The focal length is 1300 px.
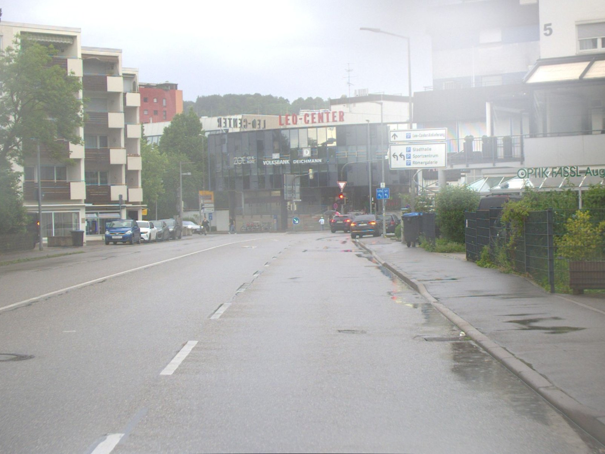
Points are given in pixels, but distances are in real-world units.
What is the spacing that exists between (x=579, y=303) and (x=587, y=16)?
3790cm

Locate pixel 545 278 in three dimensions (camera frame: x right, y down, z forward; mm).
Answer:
(4330, 909, 23084)

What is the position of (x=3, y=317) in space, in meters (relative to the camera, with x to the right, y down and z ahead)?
(-4.07, 1.22, 17.58)

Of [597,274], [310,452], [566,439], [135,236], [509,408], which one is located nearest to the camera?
[310,452]

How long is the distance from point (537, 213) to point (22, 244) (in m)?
35.6

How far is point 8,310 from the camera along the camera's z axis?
18635mm

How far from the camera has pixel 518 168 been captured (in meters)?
61.5

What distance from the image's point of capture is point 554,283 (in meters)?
23.2

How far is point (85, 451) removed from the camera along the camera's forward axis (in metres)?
8.07

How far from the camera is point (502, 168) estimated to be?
61.9 meters

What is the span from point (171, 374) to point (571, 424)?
4003 mm

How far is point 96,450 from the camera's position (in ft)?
26.7

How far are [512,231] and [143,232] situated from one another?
5251 cm

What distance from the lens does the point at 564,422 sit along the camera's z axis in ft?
30.0

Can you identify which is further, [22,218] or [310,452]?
[22,218]

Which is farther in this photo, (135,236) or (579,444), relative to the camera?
(135,236)

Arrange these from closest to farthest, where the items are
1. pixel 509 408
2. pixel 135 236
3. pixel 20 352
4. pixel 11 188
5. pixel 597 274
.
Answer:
1. pixel 509 408
2. pixel 20 352
3. pixel 597 274
4. pixel 11 188
5. pixel 135 236

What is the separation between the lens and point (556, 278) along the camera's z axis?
21.7 metres

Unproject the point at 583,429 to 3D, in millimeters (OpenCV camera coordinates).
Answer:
(1920, 1374, 8880)

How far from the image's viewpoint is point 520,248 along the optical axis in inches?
997

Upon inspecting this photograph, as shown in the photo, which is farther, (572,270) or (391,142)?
(391,142)

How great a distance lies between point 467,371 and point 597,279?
94.5 feet

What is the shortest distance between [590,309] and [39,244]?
43.9 metres
